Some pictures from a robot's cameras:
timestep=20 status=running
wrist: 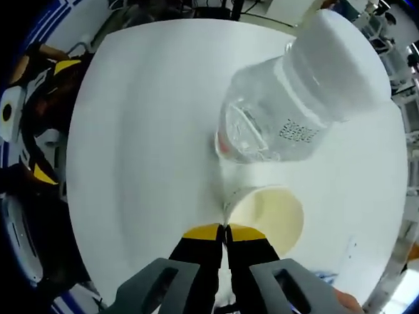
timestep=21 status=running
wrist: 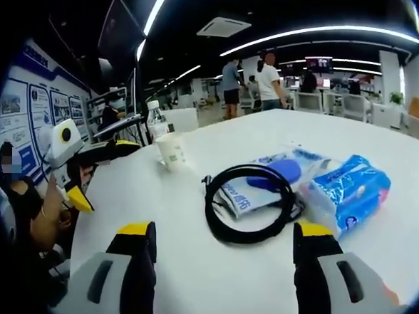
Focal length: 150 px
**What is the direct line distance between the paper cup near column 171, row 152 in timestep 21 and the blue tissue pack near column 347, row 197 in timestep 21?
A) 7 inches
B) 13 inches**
B

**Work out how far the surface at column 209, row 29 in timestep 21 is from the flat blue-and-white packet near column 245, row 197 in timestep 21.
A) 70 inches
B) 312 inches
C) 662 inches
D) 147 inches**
D

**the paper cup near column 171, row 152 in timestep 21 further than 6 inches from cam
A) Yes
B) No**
A

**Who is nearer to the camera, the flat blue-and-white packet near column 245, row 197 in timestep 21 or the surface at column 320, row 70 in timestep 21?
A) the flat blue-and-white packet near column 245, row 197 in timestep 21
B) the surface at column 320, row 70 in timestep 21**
A

